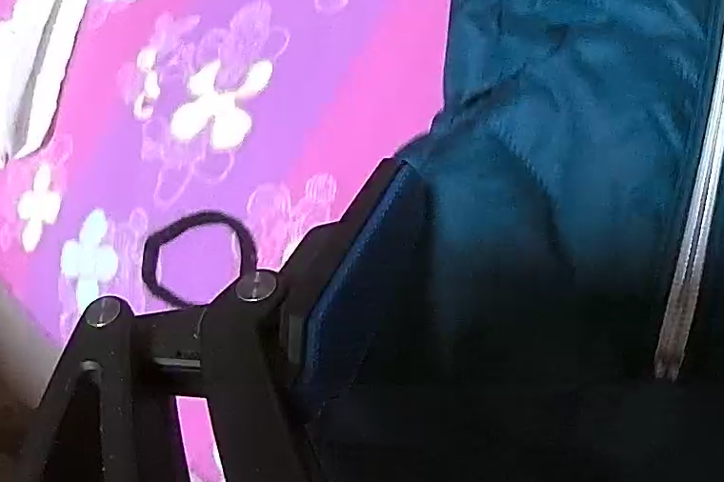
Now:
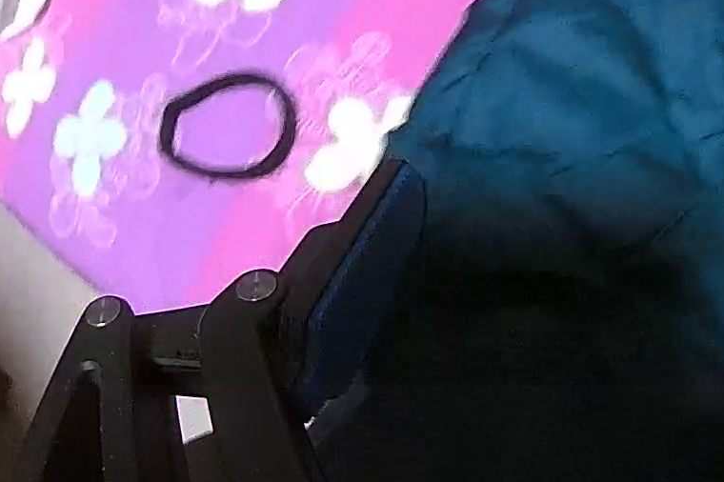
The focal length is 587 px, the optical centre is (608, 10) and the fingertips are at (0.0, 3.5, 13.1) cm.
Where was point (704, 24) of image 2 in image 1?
[625, 179]
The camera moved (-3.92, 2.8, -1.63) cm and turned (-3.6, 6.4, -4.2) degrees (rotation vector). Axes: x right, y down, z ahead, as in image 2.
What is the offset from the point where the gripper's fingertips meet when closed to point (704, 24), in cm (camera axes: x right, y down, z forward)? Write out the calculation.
Same point in image 1: (625, 179)
Lens distortion: small
Corrected for the turn = (625, 179) rotated by (3.6, -6.4, 4.2) degrees = (549, 139)
Parallax in x = 549 - 704 = -155 px
Pixels from centre = 549 - 608 = -59 px
Depth = (focal length × move right - pixels from centre × move ahead) / parallax = (587 × (-3.92) - (-59) × (-1.63)) / (-155) = (-2301.04 - 96.17) / (-155) = -2397.21 / (-155) = 15.5 cm
Right of the camera = (x - centre x) × depth / focal length = (704 - 608) × 15.5 / 587 = 2.5 cm
Down from the camera = (y - centre y) × depth / focal length = (24 - 10) × 15.5 / 587 = 0.4 cm
From the fingertips = (right, down, depth) - fingertips = (2.5, 0.4, 15.5) - (0.0, 3.5, 13.1) = (2.5, -3.1, 2.4) cm
Would the fingertips close on that exact spot? no
